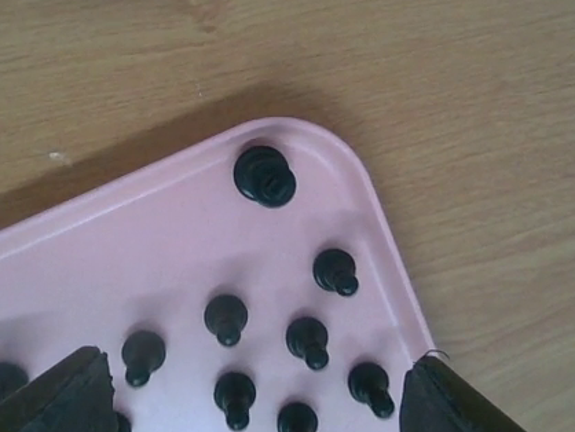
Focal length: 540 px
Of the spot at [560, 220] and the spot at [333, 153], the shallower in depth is the spot at [333, 153].
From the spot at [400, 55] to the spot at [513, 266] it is ninety-three millimetres.
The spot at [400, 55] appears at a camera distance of one hundred ninety-four millimetres.
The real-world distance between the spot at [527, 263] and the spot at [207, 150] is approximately one hundred thirty-three millimetres.
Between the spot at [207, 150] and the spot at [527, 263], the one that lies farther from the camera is the spot at [527, 263].
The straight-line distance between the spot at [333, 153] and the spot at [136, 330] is ninety-five millimetres.
